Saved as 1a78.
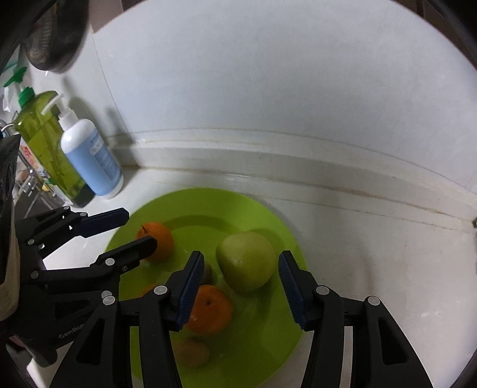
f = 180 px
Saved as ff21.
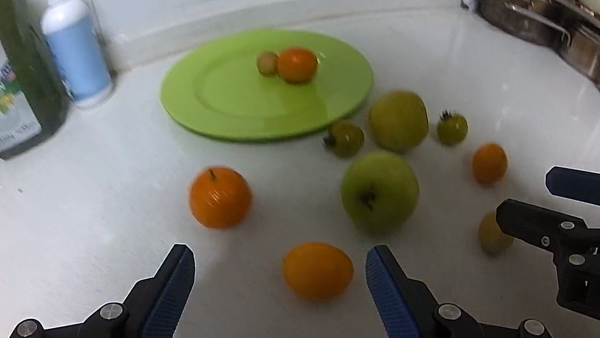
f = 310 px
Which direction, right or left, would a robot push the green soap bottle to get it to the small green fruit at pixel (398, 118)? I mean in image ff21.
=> right
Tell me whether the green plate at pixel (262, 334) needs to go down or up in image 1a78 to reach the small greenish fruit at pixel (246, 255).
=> up
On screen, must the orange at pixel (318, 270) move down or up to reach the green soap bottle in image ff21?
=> up
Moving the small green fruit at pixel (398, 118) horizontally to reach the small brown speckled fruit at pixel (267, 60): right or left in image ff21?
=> left
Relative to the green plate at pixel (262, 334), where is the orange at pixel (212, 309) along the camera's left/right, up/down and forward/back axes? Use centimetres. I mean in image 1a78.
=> left 3.8, up 3.1, back 0.6
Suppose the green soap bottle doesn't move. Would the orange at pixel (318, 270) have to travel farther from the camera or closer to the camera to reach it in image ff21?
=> farther
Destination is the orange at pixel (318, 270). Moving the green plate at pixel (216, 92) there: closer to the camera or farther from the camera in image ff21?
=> closer
